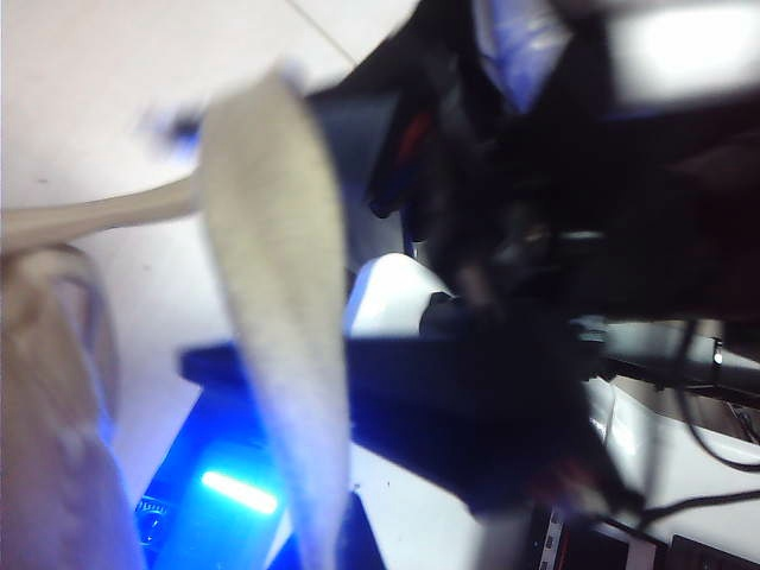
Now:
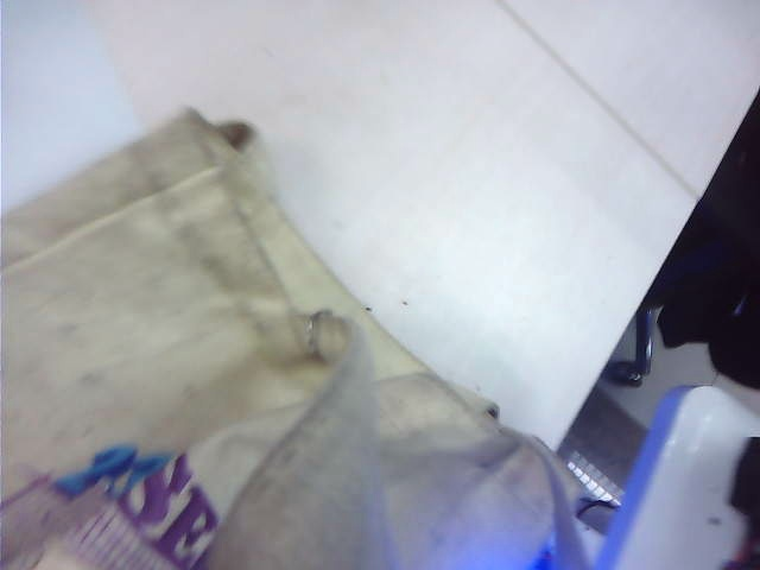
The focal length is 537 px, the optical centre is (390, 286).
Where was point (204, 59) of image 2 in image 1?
out of view
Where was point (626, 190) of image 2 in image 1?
[297, 69]
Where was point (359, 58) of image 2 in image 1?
out of view
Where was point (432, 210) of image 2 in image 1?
[67, 80]
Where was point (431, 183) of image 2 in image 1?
[63, 49]
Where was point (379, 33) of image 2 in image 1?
out of view
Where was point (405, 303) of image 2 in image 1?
[42, 181]
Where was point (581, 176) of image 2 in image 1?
[247, 51]
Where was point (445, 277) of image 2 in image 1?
[92, 153]
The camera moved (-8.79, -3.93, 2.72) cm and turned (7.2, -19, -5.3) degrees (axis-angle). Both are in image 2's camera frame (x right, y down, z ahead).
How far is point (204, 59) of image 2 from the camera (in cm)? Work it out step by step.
In image 1: out of view, so can't triangulate
Depth by eye ≈ 30.0 cm
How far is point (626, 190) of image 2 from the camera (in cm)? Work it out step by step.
In image 1: (297, 69)
Lens distortion: small
Corrected for the turn = (297, 69) rotated by (-7.2, 19, 5.3) degrees = (494, 145)
Parallax in x = 494 − 626 = -132 px
Pixels from centre = 494 − 390 = 104 px
Depth = (focal length × move right − pixels from centre × move ahead) ÷ parallax = (537 × (-8.79) − 104 × 2.72) ÷ (-132) = (-4720.23 − 282.88) ÷ (-132) = -5003.11 ÷ (-132) = 37.9 cm
